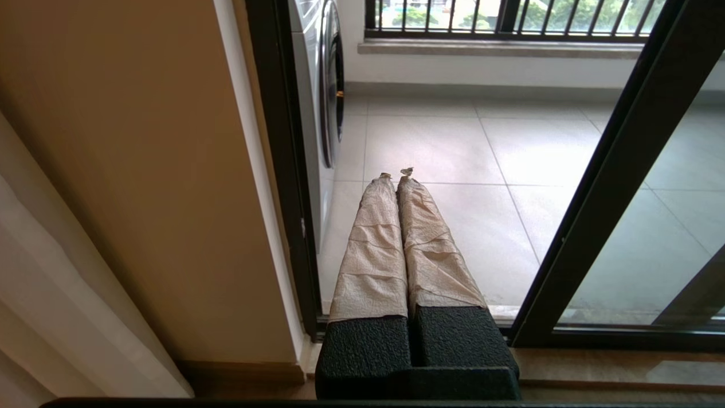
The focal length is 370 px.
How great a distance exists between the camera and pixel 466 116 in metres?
1.985

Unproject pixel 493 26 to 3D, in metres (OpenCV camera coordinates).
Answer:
(0.736, -0.991, 2.061)

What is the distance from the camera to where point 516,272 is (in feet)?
4.034

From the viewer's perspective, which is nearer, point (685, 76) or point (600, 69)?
point (685, 76)

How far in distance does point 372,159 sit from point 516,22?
1174mm

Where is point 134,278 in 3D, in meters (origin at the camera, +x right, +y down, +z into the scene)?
(-0.432, 0.141, 0.698)

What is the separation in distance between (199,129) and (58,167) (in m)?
0.237

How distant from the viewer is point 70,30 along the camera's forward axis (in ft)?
1.345

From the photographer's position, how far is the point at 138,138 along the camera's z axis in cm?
49.8

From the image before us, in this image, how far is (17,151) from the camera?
454mm

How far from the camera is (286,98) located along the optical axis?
0.545m

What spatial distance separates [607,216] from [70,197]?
90.1 centimetres

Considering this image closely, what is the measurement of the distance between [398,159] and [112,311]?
1303mm

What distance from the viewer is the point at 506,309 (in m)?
1.109

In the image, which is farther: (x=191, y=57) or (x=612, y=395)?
(x=612, y=395)

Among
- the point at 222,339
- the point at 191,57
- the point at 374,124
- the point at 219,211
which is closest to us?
the point at 191,57

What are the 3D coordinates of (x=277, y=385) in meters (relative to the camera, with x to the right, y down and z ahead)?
(-0.215, 0.461, 0.929)

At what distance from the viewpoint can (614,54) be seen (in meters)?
2.033

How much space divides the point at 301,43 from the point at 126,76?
17.45 inches

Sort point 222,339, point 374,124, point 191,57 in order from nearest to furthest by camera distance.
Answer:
point 191,57 < point 222,339 < point 374,124

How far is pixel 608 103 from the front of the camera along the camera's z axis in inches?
82.20

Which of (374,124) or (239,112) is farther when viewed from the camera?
(374,124)

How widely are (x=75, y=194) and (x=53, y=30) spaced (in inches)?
10.01
